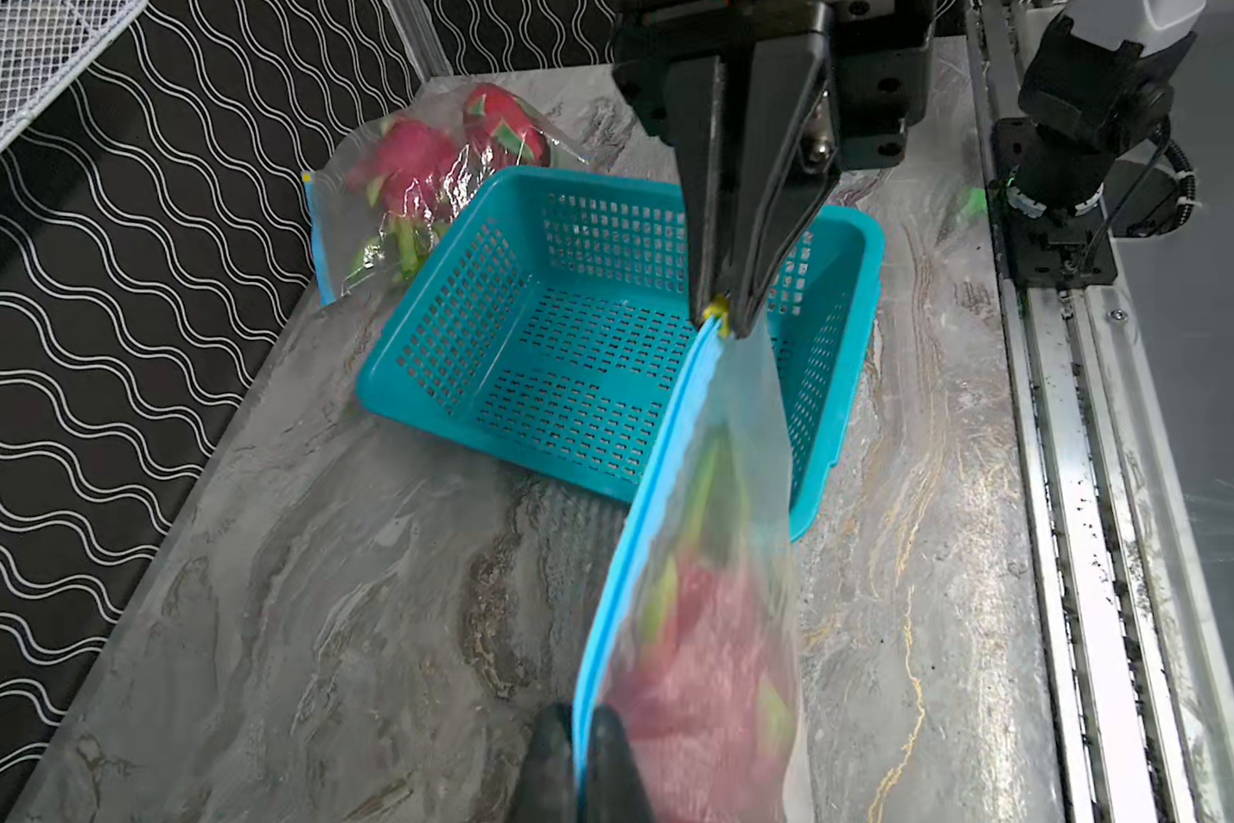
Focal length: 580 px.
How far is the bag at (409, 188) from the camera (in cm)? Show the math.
Physical size ≈ 27.4 cm
Opposite edges: (313, 251), (532, 108)
Size in the image = √((532 − 313)² + (251 − 108)²) = 262 px
Distance from the camera = focal length × physical size ÷ size in the image = 580 × 27.4 ÷ 262 = 60.7 cm
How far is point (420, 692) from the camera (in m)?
0.433
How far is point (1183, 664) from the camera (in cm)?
34.4
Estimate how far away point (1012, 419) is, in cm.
43.8
